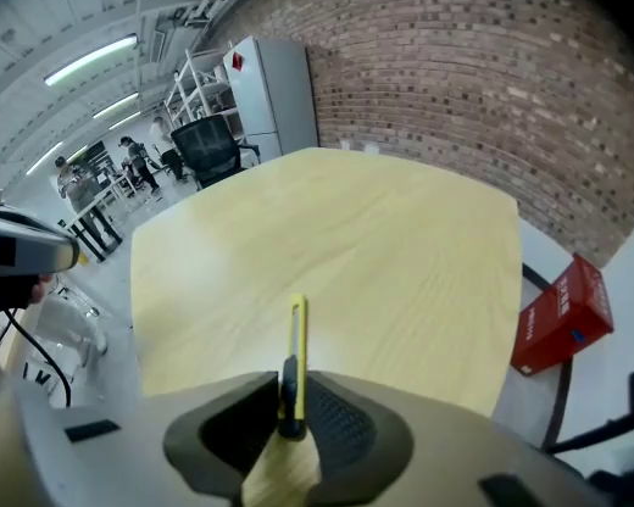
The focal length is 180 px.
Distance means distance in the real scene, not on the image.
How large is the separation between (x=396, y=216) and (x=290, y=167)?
11.82 inches

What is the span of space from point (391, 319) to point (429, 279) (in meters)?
0.06

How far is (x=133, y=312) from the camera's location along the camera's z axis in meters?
0.14

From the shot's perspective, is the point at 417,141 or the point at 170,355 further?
the point at 417,141

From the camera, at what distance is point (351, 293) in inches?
5.82

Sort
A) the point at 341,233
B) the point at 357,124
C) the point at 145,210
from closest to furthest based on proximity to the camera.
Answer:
the point at 341,233 → the point at 357,124 → the point at 145,210

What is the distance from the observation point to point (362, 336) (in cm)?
11.9

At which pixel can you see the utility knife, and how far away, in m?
(294,330), 0.125 m

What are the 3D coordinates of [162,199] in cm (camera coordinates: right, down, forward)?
(-280.1, -111.3, 273.5)

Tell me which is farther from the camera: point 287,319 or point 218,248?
point 218,248

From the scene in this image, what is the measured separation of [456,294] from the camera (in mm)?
137

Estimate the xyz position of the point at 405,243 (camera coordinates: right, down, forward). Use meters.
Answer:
(0.093, -0.012, 0.189)

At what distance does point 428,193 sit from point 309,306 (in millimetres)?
269

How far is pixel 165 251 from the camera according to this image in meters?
0.23

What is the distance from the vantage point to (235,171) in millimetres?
1442

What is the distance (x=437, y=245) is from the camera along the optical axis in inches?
7.23

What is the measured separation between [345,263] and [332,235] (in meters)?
0.05

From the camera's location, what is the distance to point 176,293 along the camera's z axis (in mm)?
162
